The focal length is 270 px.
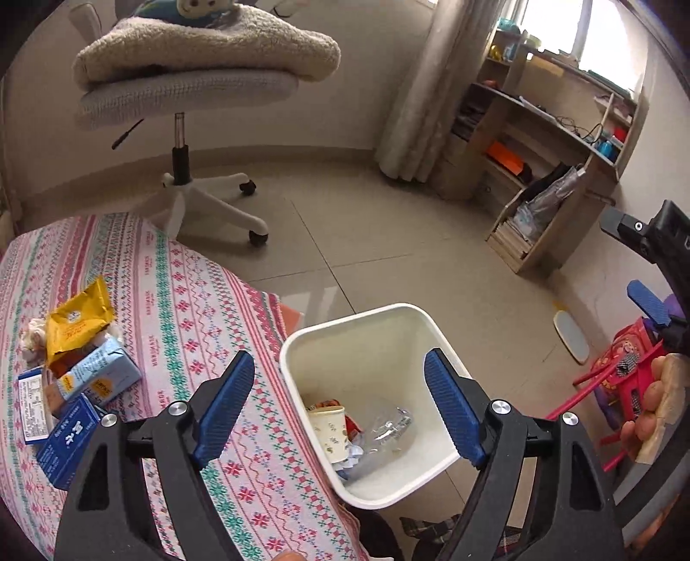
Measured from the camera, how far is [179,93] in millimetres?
288

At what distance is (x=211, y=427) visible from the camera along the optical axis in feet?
0.215

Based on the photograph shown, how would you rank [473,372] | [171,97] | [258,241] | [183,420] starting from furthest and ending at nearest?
[258,241] > [473,372] > [171,97] > [183,420]

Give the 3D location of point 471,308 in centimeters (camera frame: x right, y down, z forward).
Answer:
(44.7, 7.6, 82.7)

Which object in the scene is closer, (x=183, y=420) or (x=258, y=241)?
(x=183, y=420)

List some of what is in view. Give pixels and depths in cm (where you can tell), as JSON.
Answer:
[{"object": "white label packet", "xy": [32, 403]}, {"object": "paper cup", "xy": [330, 433], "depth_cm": 33.5}, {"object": "light blue carton", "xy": [96, 373]}, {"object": "crumpled clear bottle", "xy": [388, 427]}, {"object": "dark blue box", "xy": [64, 439]}, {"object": "yellow snack wrapper", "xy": [77, 319]}]

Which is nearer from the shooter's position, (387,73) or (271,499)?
(271,499)

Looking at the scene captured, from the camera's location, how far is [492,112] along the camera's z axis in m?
0.998

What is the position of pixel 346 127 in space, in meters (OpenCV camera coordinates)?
(0.035, -0.821, 1.211)

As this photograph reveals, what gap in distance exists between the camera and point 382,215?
107.3 centimetres

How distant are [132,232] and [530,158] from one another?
170.0cm

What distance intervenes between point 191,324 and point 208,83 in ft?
1.277

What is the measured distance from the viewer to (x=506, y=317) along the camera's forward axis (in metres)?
0.841

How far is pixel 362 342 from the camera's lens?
373 millimetres

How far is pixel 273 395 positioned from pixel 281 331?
10.2 centimetres

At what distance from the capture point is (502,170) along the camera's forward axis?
114.9 cm

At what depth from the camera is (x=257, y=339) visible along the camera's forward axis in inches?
11.56

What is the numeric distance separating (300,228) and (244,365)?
81.8cm
